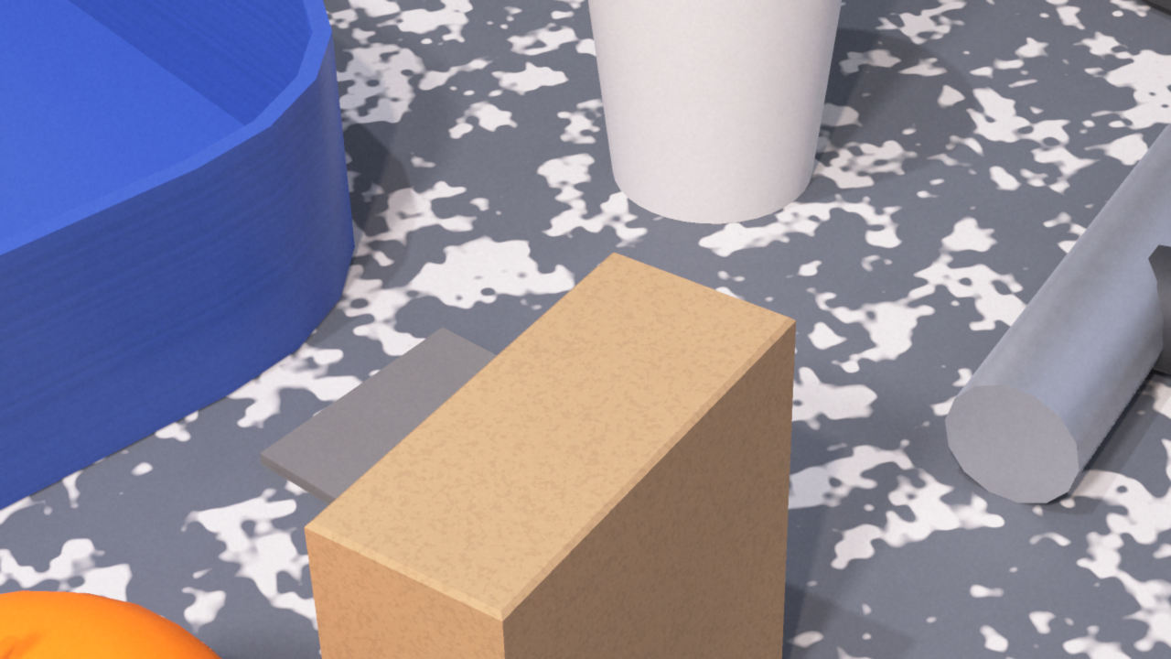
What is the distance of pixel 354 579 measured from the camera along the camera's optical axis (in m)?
0.303

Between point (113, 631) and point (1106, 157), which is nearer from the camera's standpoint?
point (113, 631)

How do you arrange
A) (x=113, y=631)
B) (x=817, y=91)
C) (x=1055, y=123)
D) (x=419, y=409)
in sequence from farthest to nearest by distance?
(x=1055, y=123)
(x=817, y=91)
(x=419, y=409)
(x=113, y=631)

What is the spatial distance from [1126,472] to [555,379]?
0.152 meters

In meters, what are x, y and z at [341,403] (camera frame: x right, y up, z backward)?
(-0.049, -0.015, -0.449)

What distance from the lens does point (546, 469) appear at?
0.310 metres

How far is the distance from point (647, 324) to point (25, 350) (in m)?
0.138

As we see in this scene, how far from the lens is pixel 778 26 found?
18.39 inches

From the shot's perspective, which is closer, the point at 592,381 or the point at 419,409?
the point at 592,381

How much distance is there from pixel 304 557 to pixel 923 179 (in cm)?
17.8

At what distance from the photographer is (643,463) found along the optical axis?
0.311m

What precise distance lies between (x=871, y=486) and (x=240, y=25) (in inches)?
7.31

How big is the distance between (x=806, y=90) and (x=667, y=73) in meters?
0.032

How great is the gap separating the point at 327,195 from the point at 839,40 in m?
0.160

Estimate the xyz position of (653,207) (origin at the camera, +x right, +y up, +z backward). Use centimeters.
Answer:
(1.5, 2.7, -50.3)

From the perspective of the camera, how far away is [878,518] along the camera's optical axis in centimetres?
42.2

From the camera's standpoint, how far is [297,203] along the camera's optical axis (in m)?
0.452

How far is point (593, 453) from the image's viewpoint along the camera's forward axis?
31.3 cm

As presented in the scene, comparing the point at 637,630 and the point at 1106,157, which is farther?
the point at 1106,157

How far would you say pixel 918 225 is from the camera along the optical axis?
1.634ft

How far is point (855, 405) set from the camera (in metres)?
0.449

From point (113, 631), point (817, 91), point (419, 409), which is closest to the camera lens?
point (113, 631)

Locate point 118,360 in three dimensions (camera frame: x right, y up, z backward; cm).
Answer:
(-9.0, -0.6, -43.2)
